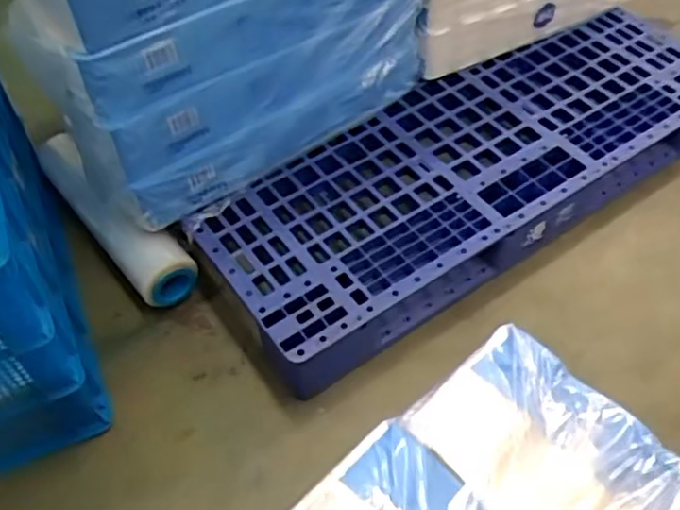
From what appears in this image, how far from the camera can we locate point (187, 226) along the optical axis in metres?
1.427

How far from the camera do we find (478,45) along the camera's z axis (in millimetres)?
1703

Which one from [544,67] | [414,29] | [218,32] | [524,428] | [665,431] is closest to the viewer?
[524,428]

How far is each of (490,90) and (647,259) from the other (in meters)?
0.542

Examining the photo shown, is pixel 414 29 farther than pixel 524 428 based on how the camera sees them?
Yes

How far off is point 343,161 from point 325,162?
0.139 feet

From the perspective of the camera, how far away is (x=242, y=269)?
132.0 cm

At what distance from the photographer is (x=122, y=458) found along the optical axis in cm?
125.9

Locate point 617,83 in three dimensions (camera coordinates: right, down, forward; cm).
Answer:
(67.9, -42.0, 167.2)

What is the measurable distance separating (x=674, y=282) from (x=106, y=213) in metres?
1.209

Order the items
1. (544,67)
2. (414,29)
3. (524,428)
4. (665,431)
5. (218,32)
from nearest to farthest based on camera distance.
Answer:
(524,428)
(218,32)
(665,431)
(414,29)
(544,67)

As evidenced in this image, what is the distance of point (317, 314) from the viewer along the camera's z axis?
4.144 feet

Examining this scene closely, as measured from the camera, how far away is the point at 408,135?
1.569 metres

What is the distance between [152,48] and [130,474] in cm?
75.7

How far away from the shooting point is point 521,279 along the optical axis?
144.4 centimetres

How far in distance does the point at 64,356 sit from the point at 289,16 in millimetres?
732

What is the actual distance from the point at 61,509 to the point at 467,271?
900 mm

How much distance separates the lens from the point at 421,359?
129.1 cm

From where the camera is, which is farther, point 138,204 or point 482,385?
point 138,204

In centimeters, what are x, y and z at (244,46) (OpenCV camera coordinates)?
(-17.9, -38.9, 127.3)

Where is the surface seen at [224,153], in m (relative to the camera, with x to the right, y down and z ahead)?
(-0.235, -0.207, 1.388)

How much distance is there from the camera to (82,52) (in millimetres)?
1136

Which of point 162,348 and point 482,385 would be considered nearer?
point 482,385
